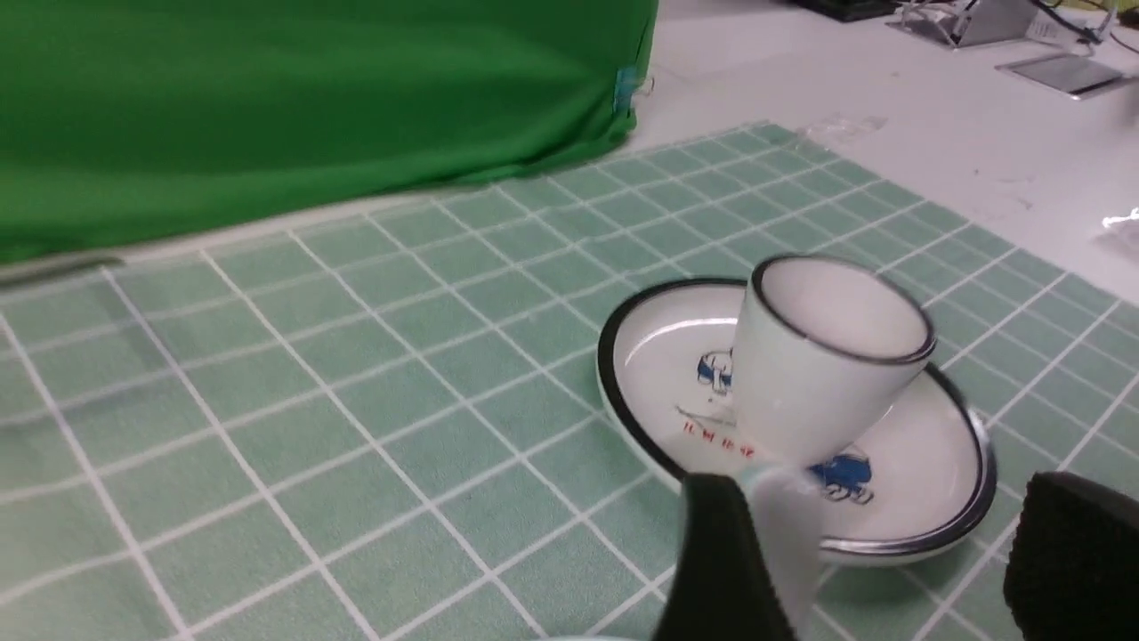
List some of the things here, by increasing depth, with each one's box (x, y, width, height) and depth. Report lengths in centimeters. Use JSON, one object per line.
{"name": "white cup", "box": [731, 255, 204, 212], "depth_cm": 30.6}
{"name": "white plate", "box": [597, 279, 400, 286], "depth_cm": 37.5}
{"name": "green cloth", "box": [0, 0, 657, 264], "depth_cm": 37.5}
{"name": "clear plastic bag", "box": [796, 114, 91, 36], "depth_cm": 77.1}

